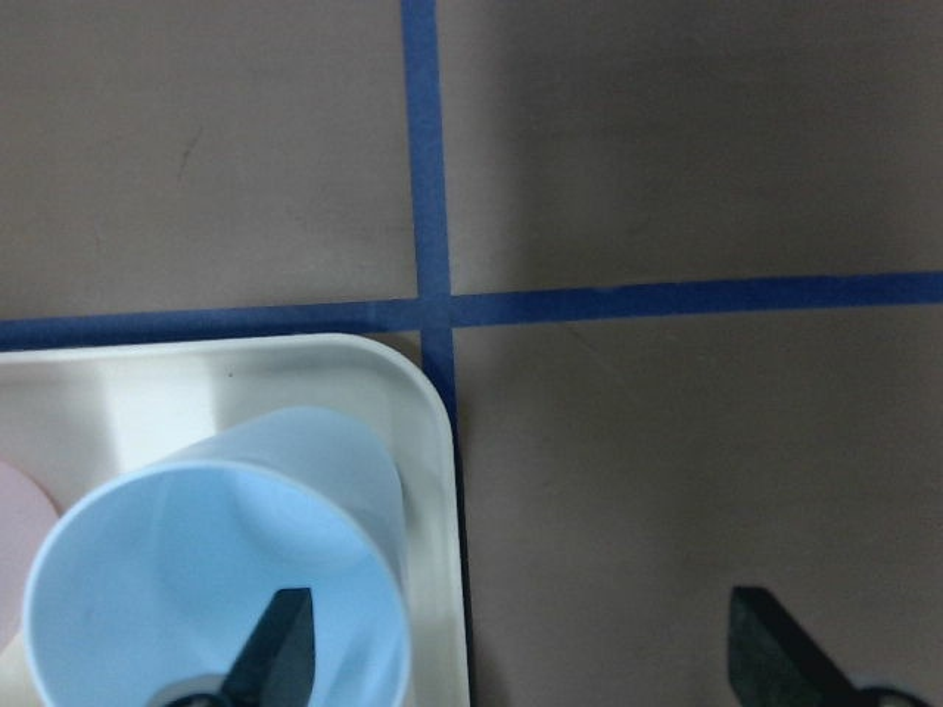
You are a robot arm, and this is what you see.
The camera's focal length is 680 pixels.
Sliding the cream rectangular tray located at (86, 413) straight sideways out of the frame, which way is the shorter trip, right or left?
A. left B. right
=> A
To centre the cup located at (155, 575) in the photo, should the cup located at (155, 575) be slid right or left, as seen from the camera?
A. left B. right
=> B
